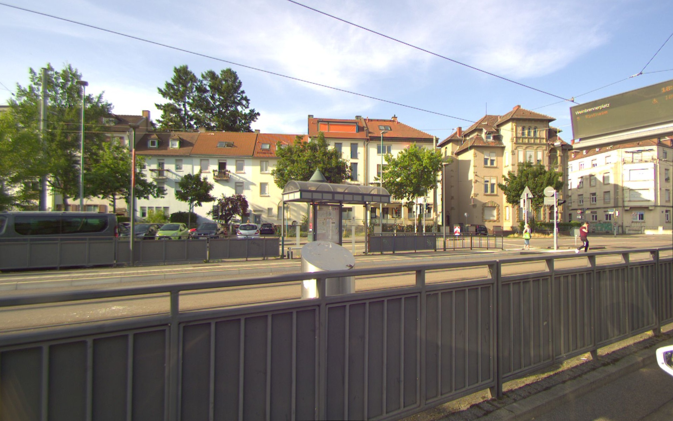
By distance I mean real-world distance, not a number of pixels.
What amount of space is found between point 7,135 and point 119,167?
5.99 metres

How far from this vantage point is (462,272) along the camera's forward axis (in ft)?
34.4

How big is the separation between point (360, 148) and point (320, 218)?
34618 mm

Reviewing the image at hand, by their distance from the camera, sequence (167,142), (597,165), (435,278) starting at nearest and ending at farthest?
1. (435,278)
2. (167,142)
3. (597,165)

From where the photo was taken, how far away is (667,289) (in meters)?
4.24

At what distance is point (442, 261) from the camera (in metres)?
13.3

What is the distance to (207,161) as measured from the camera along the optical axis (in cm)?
4611

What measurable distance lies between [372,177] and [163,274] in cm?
4064

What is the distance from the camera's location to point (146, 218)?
1606 inches

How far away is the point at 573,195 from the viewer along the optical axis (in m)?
70.4

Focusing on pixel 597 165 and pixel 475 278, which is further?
pixel 597 165

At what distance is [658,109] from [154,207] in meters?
49.6

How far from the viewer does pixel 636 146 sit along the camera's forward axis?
2340 inches

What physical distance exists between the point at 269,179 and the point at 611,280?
45403 millimetres

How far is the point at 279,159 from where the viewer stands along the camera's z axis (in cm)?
3861

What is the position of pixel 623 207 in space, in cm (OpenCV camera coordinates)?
(4952, -86, 6007)

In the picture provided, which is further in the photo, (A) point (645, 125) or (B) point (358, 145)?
(B) point (358, 145)

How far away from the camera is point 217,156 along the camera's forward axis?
46.3 m

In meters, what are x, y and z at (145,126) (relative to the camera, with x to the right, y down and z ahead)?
(-27.66, -11.86, 49.37)

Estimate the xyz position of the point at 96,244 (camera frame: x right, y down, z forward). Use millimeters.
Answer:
(-7731, 953, 10989)

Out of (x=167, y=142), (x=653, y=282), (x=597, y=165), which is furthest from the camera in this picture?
(x=597, y=165)

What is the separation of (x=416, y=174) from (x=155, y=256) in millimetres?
32196

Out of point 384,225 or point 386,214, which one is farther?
point 386,214
